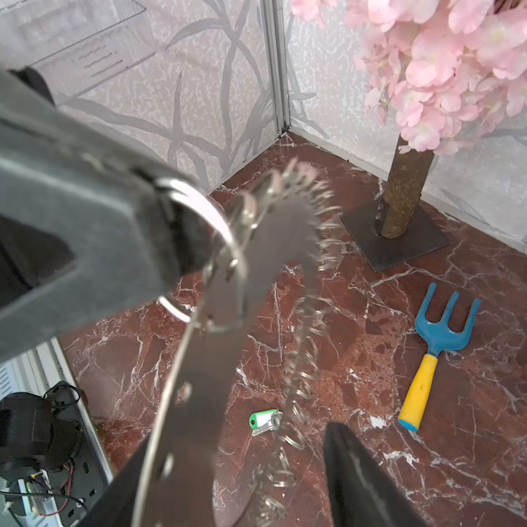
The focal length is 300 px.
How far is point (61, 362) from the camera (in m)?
0.559
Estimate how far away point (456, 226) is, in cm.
54.8
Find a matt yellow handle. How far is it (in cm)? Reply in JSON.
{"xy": [412, 412], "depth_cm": 39.5}
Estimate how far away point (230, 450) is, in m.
0.434
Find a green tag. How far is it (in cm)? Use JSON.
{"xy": [259, 418], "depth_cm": 44.5}
